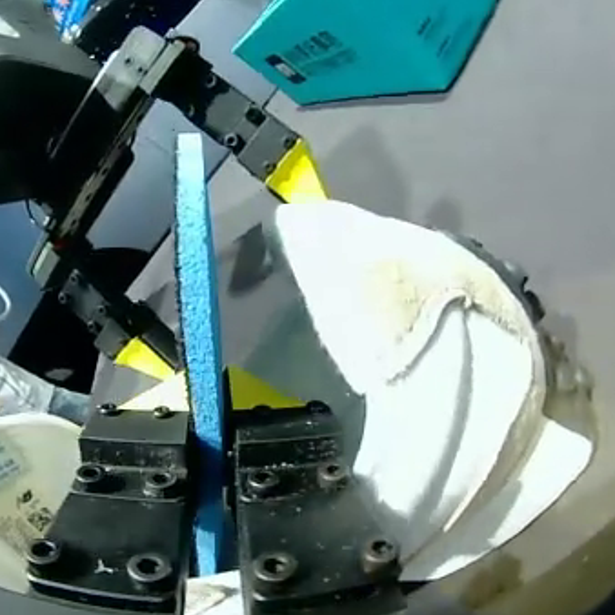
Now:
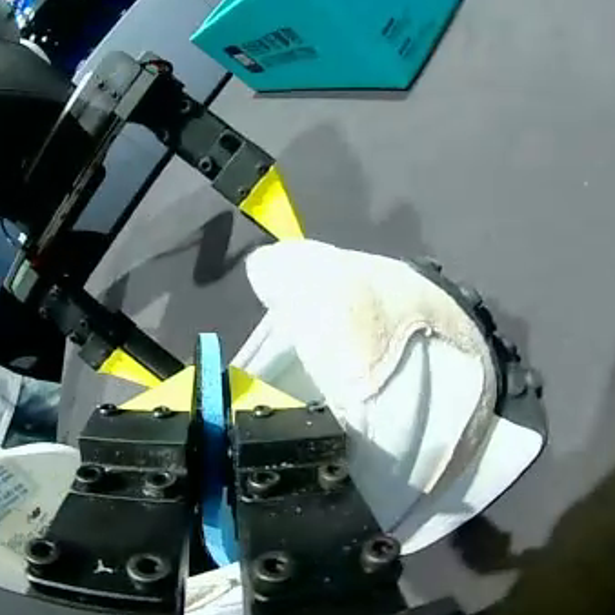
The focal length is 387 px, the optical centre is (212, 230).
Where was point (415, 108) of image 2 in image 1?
[455, 108]
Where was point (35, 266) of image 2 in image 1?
[57, 249]
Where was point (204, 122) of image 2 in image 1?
[230, 97]
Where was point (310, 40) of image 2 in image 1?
[348, 43]
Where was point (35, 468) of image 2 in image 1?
[29, 445]
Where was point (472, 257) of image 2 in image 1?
[514, 252]
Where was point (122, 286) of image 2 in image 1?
[160, 296]
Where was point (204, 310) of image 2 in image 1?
[236, 322]
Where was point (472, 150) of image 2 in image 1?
[512, 144]
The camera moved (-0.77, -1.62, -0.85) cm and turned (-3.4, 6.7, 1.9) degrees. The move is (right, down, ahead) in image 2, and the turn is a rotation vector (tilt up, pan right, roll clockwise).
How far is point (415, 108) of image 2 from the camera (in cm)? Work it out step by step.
In image 1: (455, 108)
Lens distortion: too large to triangulate
Depth ≈ 25.4 cm
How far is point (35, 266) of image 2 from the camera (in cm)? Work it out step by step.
In image 1: (57, 249)
Lens distortion: too large to triangulate
Depth ≈ 17.6 cm
